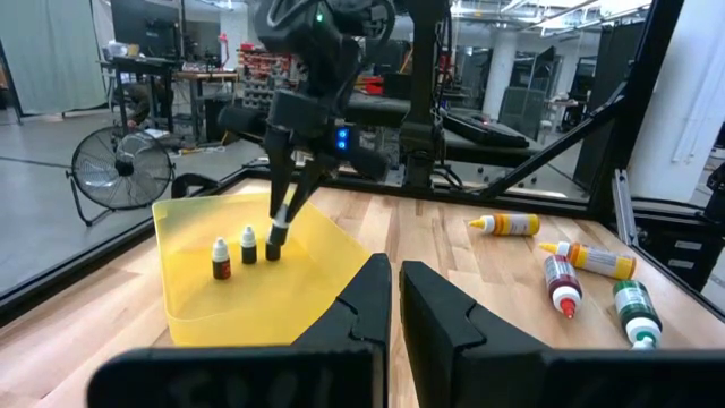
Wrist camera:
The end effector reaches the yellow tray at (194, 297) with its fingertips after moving 21 cm to the left, 18 cm down and 26 cm forward.
